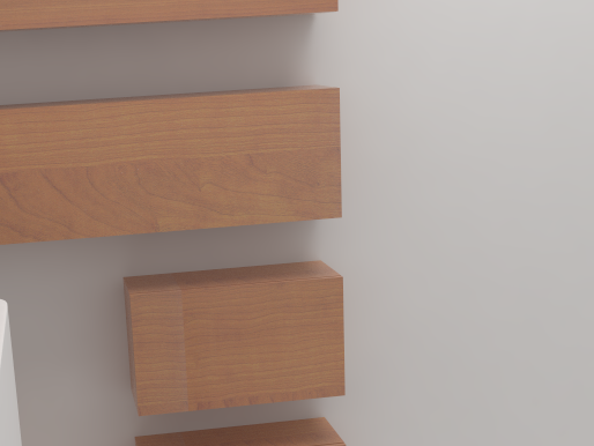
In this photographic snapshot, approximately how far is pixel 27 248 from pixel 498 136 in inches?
39.6

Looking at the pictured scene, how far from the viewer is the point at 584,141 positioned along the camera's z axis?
89.4 inches

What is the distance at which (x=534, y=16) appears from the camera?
2.20 m

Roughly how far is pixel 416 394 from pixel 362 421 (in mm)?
133

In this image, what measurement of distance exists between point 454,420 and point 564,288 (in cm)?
37

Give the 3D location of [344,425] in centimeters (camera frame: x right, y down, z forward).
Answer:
(11, 45, 225)

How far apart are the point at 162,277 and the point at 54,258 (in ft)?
0.73

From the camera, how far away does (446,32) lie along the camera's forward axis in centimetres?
216

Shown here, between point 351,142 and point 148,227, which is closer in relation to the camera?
point 148,227

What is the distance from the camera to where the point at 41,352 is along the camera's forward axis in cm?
206

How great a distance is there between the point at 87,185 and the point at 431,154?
0.74 meters

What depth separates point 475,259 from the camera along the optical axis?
2256mm

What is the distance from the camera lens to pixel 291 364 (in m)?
2.02

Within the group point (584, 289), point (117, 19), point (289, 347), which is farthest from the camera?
point (584, 289)

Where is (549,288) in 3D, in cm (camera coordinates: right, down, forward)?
(55, 15, 231)

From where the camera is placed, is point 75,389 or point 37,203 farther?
point 75,389

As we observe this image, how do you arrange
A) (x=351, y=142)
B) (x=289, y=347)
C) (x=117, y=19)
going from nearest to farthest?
(x=117, y=19) < (x=289, y=347) < (x=351, y=142)

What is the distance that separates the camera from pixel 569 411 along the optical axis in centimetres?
237

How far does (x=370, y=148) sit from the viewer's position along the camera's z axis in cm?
216

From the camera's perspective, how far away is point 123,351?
82.7 inches

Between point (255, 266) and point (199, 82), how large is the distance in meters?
0.39

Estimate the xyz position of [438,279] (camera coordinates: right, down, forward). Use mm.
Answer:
(301, 122, 2245)

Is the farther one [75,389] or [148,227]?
[75,389]
